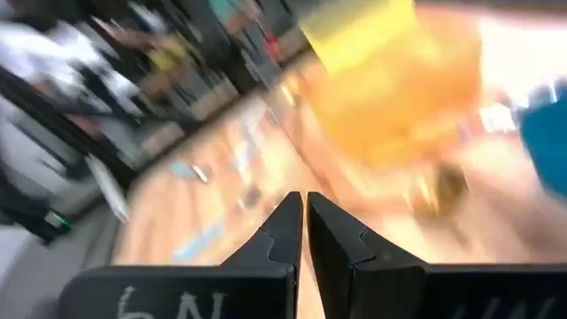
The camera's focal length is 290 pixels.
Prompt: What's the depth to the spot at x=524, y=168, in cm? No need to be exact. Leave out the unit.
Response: 24

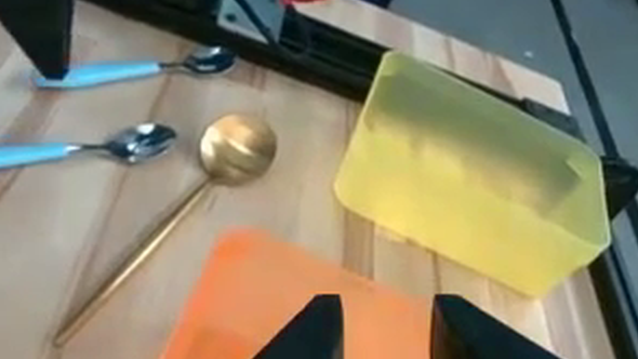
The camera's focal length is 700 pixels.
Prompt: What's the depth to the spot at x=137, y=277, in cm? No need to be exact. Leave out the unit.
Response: 38

